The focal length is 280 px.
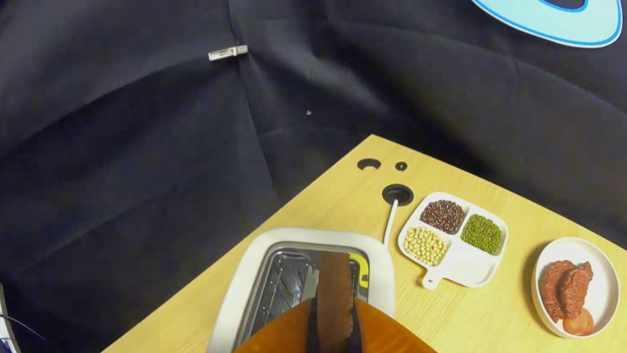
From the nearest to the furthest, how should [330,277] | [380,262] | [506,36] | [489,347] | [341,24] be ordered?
[330,277] → [380,262] → [489,347] → [506,36] → [341,24]

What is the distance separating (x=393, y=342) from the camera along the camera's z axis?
3.46 inches

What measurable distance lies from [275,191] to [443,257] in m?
0.654

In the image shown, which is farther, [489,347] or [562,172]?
[562,172]

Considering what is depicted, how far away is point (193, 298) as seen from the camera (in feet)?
1.127

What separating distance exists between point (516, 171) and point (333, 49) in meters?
0.507

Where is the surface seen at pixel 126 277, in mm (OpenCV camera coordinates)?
(-554, 317, 624)

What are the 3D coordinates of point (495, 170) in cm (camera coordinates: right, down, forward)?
(38.0, -2.0, 49.4)

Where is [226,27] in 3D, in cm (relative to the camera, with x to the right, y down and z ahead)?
(-23.3, -44.2, 59.6)

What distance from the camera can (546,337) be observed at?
0.696 ft

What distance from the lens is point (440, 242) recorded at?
0.366 m

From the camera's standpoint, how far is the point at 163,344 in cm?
28.1

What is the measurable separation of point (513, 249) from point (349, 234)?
1.053 ft

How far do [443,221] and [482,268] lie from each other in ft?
0.358

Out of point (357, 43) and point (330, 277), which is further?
point (357, 43)

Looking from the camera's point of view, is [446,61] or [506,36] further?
[446,61]

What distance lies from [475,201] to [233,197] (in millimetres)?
662

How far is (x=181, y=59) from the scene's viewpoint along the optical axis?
557 millimetres

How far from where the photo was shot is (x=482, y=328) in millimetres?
257

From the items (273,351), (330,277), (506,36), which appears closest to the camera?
(273,351)

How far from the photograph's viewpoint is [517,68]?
0.342 m

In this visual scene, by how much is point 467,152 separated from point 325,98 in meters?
0.395

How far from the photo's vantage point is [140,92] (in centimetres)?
51.8
